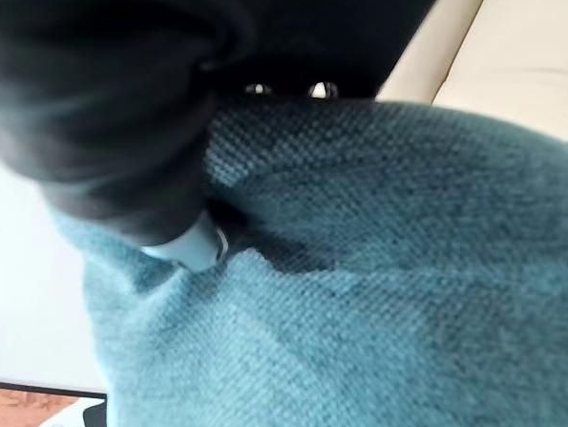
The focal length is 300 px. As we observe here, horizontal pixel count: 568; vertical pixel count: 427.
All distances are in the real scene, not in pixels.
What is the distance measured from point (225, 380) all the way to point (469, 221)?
0.288ft

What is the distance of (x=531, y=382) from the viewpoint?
3.29 inches

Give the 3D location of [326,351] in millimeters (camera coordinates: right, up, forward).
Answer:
(13, -42, 90)

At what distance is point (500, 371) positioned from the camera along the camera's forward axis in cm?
8.5

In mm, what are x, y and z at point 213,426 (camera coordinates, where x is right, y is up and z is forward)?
(-23, -71, 95)

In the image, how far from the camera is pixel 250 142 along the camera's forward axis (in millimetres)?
84

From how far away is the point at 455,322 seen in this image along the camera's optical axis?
0.283 ft

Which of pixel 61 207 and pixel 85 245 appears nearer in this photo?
pixel 61 207

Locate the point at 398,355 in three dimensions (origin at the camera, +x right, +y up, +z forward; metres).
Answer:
(0.033, -0.041, 0.087)

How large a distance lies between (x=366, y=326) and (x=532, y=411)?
0.048m

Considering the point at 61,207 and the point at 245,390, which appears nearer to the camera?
the point at 61,207

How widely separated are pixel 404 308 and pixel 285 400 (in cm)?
4.6

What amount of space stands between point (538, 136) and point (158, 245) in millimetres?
109

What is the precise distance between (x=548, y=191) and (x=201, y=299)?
10.4cm

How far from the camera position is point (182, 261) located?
0.305ft

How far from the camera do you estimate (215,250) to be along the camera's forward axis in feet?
0.313

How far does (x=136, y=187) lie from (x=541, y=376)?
0.379 feet

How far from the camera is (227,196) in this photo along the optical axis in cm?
9.0

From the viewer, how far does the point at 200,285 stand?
0.101 metres

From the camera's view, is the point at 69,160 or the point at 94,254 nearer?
the point at 69,160

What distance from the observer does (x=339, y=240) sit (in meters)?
0.091
